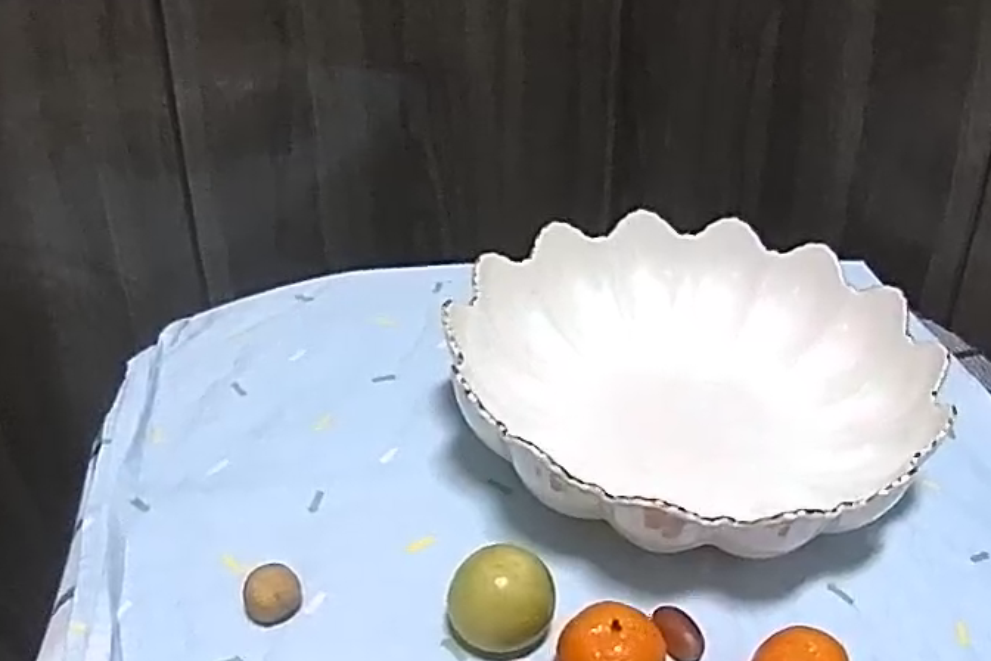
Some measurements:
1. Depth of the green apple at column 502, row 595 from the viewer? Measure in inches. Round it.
15 inches.
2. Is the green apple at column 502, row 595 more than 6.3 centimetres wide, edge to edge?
No.
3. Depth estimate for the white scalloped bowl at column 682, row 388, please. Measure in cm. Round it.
54 centimetres.
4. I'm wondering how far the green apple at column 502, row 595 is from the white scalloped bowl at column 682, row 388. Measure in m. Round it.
0.22 metres.
